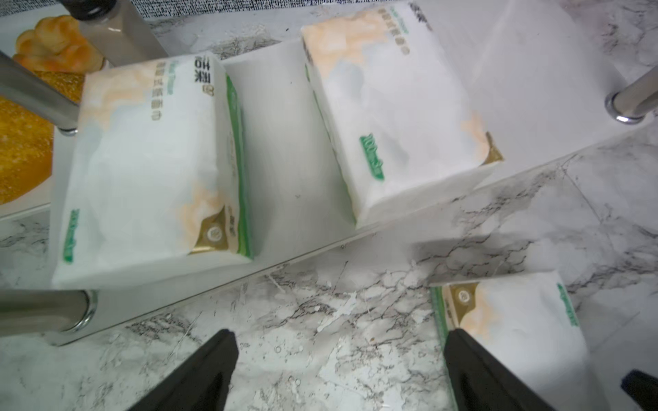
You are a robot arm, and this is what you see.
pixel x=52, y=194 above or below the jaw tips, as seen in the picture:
Above.
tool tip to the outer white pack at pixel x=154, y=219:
10.7 cm.
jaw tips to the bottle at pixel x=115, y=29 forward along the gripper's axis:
20.6 cm.
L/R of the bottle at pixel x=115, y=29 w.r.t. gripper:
Left.
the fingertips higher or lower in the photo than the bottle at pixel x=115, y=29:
Lower.
